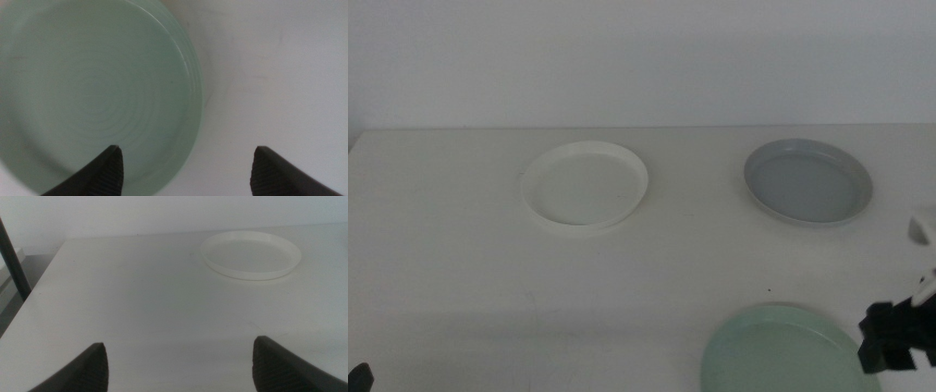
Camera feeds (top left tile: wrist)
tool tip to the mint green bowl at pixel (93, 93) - 11.4 cm
